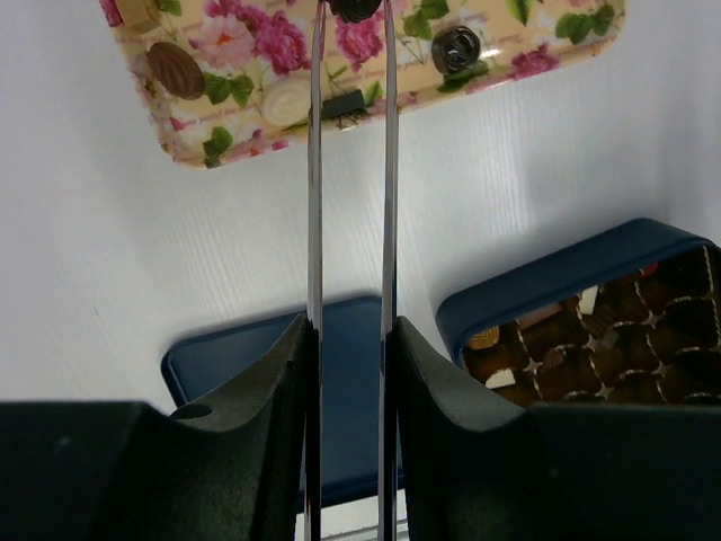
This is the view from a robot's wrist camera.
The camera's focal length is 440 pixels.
<question>If every pixel's x were replaced by width minus x, which side would the brown chocolate at x=174, y=67 land on, left or right?</question>
<answer>right</answer>
<question>Would a small rightward shift of the gripper, as seen by the wrist camera, take it away from or toward the brown chocolate at x=174, y=67?</question>
<answer>away from</answer>
<question>If grasping right here misses the small dark chocolate at x=456, y=45, was the gripper too far to the right or left in the camera view?</question>
<answer>left</answer>
